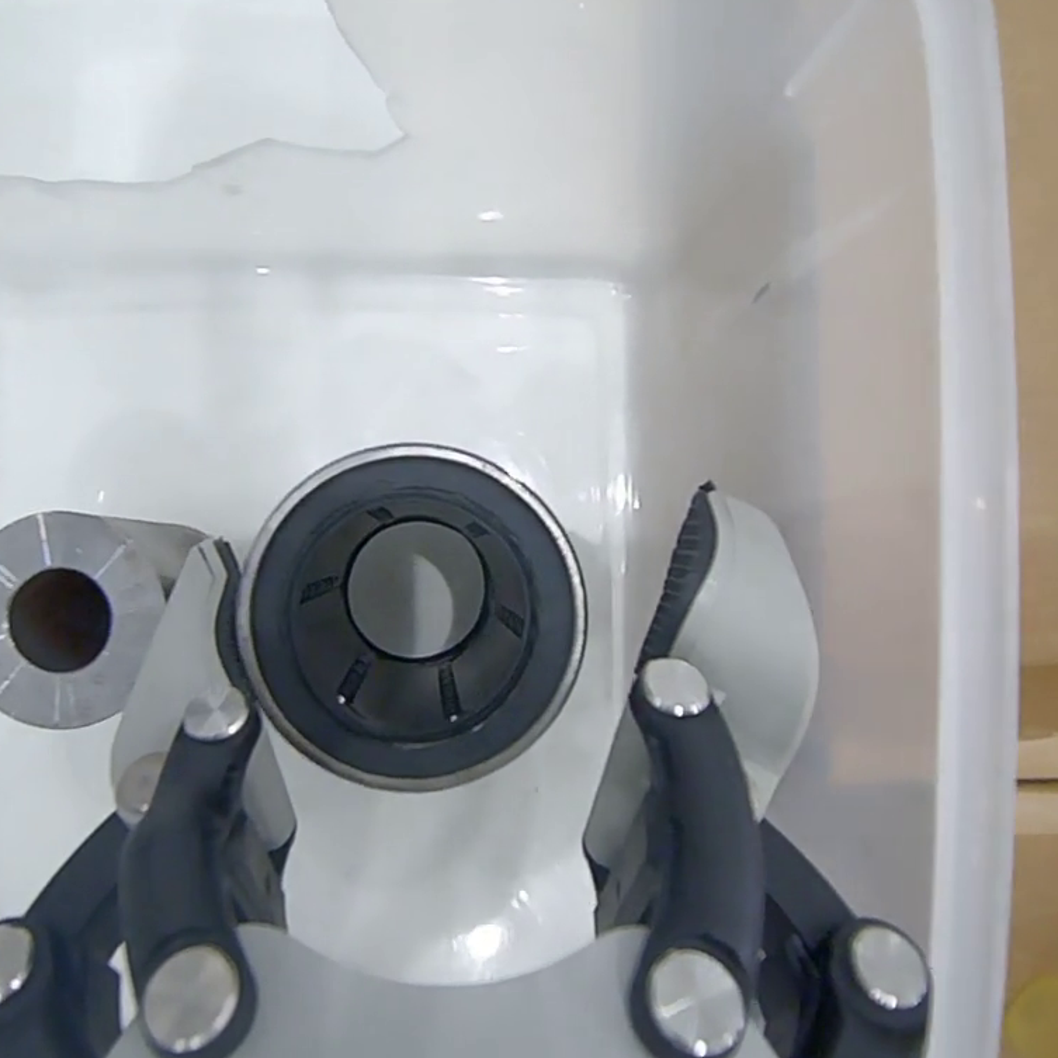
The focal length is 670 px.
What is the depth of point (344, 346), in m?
0.166
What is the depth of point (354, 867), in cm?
16.5
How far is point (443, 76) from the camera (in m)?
0.104
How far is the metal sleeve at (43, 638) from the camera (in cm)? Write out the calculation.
True span ≈ 3.8 cm
Endpoints: (7, 715), (101, 517)
Apparent span = sqrt((101 - 7)^2 + (715 - 517)^2) = 219 px
Distance = focal length * true span / apparent span = 670 * 3.8 / 219 = 11.6 cm
